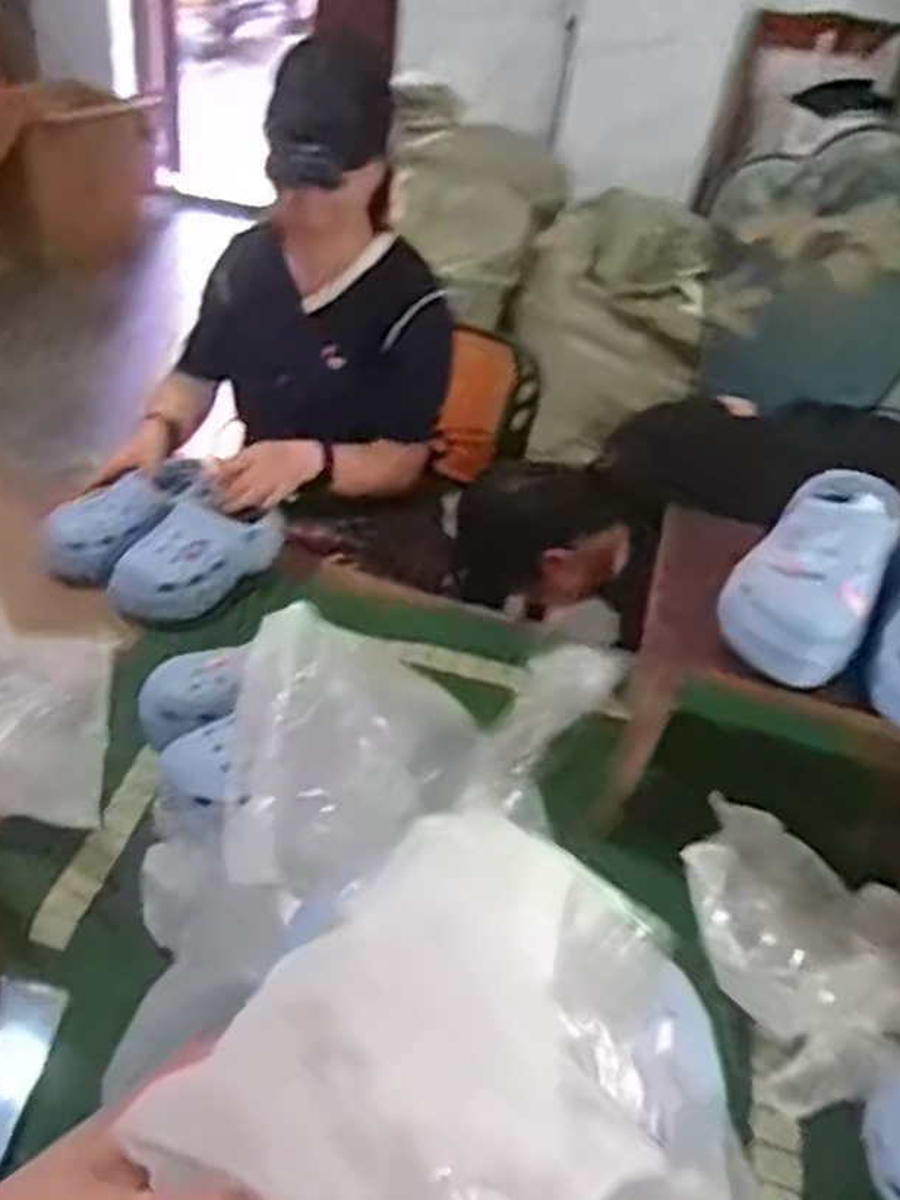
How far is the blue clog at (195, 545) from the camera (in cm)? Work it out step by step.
Opposite edges: (163, 625), (275, 513)
Physical span: about 21.0 cm
Apparent span = sqrt((275 - 163)^2 + (625 - 513)^2) = 158 px
Focal length: about 1040 px
Distance = focal length * physical span / apparent span = 1040 * 21.0 / 158 = 138.2 cm
